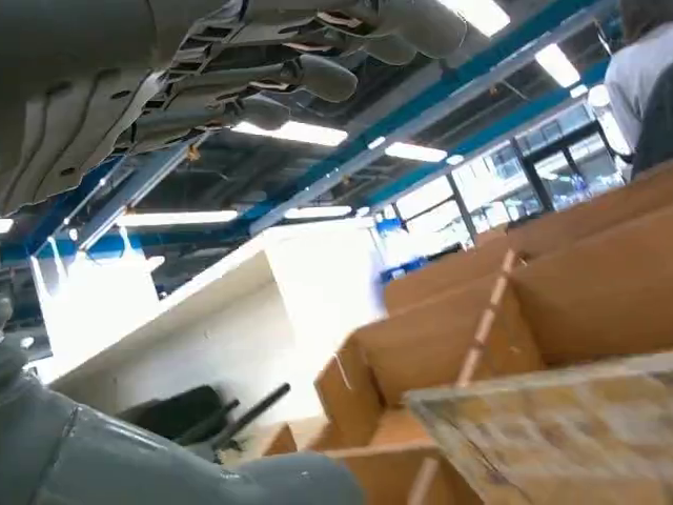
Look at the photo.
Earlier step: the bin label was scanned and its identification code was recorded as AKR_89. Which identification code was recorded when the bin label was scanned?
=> The recorded identification code was AKR_89.
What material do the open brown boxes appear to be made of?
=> Cardboard
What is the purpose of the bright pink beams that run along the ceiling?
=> The beams along the ceiling are blue rather than pink, and they appear to be part of the overhead structure.
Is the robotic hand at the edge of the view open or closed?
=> It appears open
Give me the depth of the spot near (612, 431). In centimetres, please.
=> 7.0
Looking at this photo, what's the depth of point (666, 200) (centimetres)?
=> 18.5
